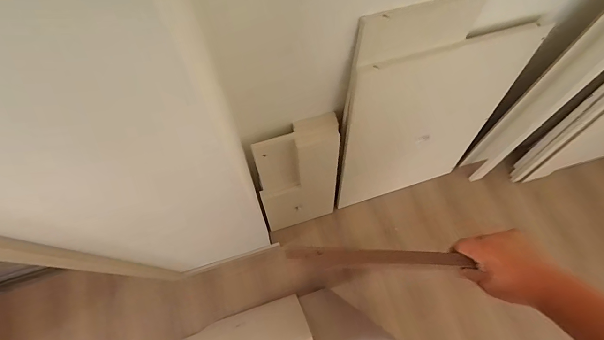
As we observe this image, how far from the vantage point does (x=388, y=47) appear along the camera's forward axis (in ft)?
3.37

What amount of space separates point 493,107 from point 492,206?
0.53 metres

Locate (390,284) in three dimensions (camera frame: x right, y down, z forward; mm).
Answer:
(377, 487, 1366)

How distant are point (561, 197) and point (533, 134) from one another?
1.478 ft

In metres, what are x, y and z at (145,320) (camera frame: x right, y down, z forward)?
(-0.643, 0.618, 1.322)

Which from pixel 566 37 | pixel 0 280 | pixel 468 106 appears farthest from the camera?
pixel 0 280

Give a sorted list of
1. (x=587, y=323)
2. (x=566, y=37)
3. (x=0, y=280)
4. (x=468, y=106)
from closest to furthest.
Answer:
(x=587, y=323)
(x=566, y=37)
(x=468, y=106)
(x=0, y=280)

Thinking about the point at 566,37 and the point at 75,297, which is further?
the point at 75,297

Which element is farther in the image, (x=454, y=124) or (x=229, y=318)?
(x=454, y=124)

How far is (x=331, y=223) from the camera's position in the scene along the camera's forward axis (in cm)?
146.2

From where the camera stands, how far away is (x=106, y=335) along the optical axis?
1.30 metres

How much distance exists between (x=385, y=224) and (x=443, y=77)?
0.64 metres

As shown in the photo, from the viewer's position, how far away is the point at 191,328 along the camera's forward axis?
127.9 cm

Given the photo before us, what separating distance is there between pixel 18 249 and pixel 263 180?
687 mm

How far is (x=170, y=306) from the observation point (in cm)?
132.7

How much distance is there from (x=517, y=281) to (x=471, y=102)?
99.7 cm

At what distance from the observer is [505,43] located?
3.376 ft

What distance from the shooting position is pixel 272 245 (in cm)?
137.3

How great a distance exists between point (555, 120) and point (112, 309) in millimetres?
1943

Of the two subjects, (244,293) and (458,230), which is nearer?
(244,293)

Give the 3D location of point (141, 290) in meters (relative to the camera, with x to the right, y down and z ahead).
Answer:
(-0.667, 0.501, 1.339)

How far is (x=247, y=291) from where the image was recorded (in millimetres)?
1308

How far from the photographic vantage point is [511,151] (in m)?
1.45
